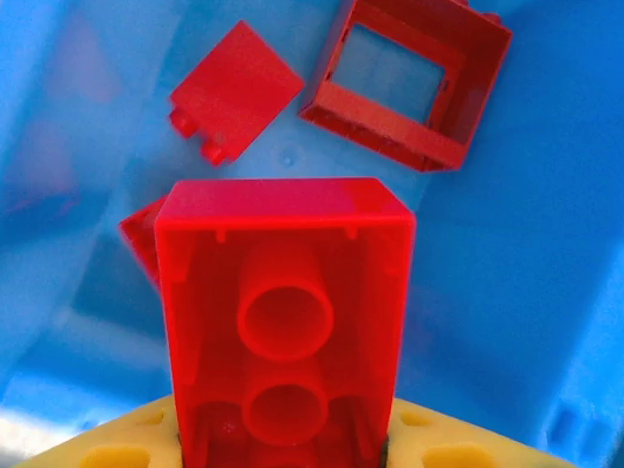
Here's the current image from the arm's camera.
Input: How far from the camera would you say the point at (131, 395) is, in cm? No need to be exact.
Output: 15 cm
Input: What depth does the camera see the point at (468, 265) at, in cm? No need to be exact.
Output: 16 cm
Input: What's the distance from my viewpoint to the point at (258, 175), in cm? No need to be exact.
Output: 20 cm
Input: Between the point at (468, 265) and the point at (258, 175), how far is it, in cm? No need to be exact.
Output: 9 cm
Input: distance from camera to the point at (148, 285), in cm? No need to be exact.
Output: 19 cm
Input: What distance separates the point at (101, 45) from the camera, in cm? No need to be exact.
Output: 11 cm
Input: Find the distance between the point at (431, 435) and the camera. [cm] No need to be exact.
Output: 7 cm
